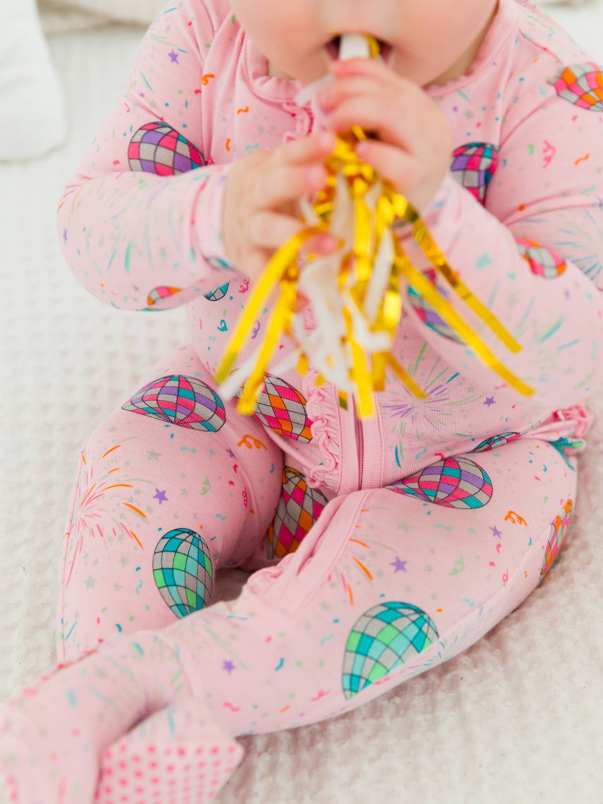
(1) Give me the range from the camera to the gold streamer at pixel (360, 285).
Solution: 56.3 centimetres.
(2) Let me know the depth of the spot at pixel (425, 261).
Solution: 59.9 centimetres.
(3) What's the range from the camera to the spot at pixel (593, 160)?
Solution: 65.9 centimetres.
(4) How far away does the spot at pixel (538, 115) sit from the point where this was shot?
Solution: 66.4 centimetres.
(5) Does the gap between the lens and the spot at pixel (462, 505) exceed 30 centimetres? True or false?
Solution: True.
